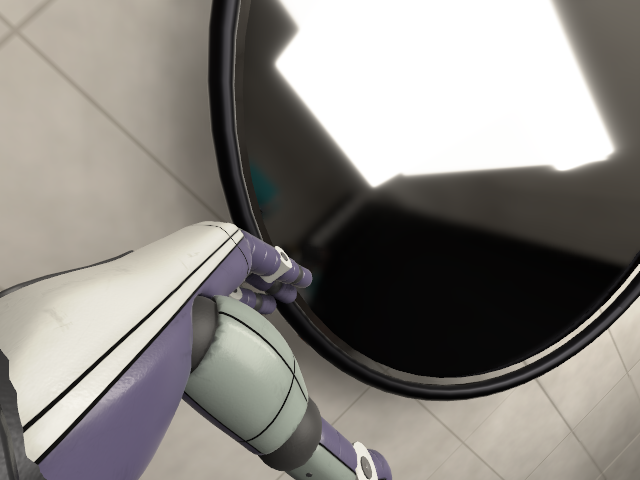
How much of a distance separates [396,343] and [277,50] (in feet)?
1.304

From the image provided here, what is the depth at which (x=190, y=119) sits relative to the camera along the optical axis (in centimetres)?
33.4

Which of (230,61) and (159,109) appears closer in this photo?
(230,61)

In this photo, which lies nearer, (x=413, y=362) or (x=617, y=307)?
(x=413, y=362)

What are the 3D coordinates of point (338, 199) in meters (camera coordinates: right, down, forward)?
(0.022, -0.048, 0.344)

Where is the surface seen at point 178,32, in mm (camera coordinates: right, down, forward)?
(-150, -220, 311)

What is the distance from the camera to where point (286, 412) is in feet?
0.274

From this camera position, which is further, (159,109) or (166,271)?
(159,109)

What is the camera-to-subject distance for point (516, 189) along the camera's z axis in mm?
422

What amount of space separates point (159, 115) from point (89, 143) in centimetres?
7.7

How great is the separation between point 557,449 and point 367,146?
999mm

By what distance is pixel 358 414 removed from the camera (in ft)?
1.751

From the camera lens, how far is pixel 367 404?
0.534 metres

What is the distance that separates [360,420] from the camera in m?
0.539

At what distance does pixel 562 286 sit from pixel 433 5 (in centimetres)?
49.0

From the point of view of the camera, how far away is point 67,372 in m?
0.047

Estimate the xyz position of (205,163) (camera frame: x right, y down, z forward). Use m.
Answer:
(-0.137, -0.092, 0.351)

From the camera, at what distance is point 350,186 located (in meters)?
0.345

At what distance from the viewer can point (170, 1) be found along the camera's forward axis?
11.89 inches

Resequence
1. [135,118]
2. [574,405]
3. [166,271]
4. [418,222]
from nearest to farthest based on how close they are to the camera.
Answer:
[166,271] < [135,118] < [418,222] < [574,405]

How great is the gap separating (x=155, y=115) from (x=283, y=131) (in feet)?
0.481

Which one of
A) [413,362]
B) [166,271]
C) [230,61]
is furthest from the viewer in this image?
[413,362]

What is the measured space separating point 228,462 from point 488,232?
54.4 cm
